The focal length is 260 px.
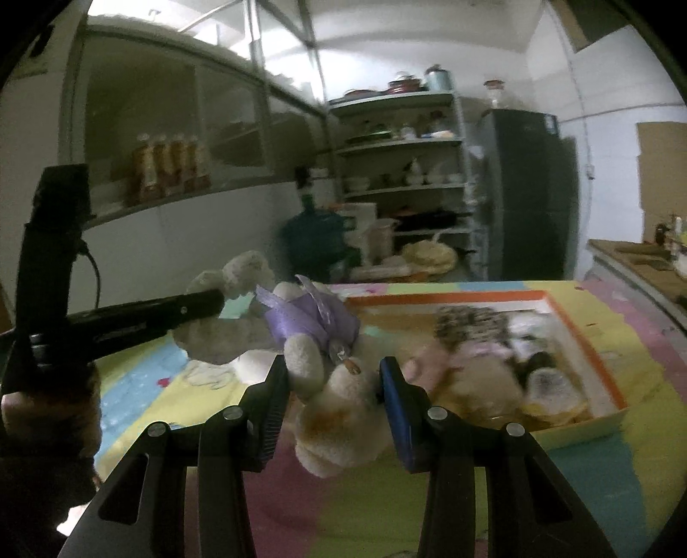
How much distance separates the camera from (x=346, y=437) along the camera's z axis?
98 millimetres

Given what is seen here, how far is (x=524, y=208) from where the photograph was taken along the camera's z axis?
1.445m

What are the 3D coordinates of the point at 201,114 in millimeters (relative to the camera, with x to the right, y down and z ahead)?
(-502, -655, 710)

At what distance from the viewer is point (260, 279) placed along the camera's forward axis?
0.206 metres

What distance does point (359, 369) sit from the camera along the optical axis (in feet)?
0.376

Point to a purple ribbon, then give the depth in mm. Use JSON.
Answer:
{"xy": [292, 323], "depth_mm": 128}

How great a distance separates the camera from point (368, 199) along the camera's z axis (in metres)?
2.081

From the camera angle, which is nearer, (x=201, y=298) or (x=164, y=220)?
(x=201, y=298)

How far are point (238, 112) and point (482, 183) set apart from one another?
1.795m

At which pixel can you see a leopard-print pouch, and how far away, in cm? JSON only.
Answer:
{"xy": [472, 322], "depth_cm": 24.9}

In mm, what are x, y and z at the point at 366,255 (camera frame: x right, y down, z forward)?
(156, -211, 1467)

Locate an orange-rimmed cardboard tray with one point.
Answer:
(579, 343)

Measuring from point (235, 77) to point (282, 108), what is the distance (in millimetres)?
500

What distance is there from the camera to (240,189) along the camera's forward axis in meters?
0.847

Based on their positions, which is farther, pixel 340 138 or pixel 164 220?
pixel 340 138

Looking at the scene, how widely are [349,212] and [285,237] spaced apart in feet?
1.406

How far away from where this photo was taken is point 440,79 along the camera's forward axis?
1356 millimetres

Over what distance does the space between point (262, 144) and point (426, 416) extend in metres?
1.395

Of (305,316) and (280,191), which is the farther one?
(280,191)

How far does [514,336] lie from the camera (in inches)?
8.60
